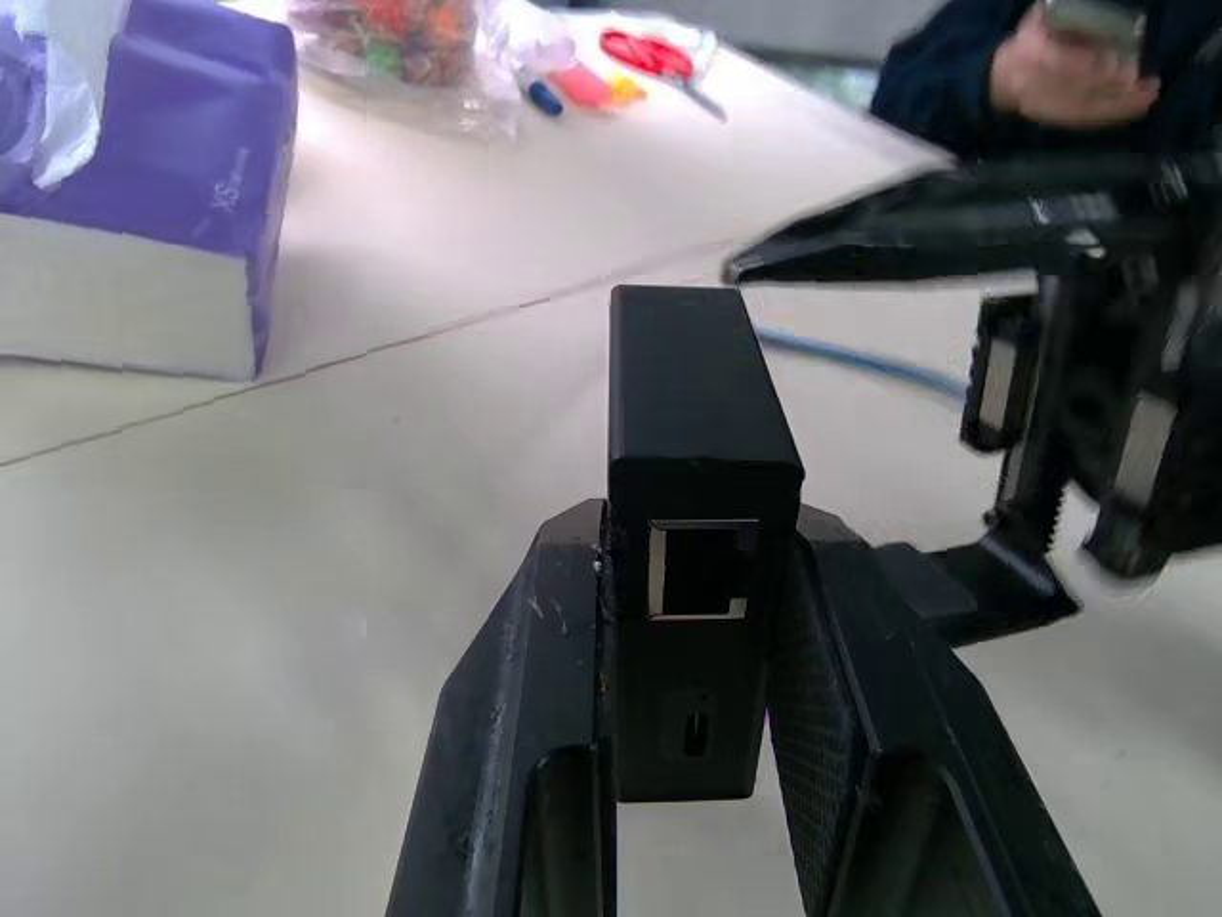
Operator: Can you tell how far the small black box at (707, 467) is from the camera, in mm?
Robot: about 77 millimetres
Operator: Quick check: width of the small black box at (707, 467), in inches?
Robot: about 0.8 inches
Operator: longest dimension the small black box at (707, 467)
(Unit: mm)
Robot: about 70 millimetres
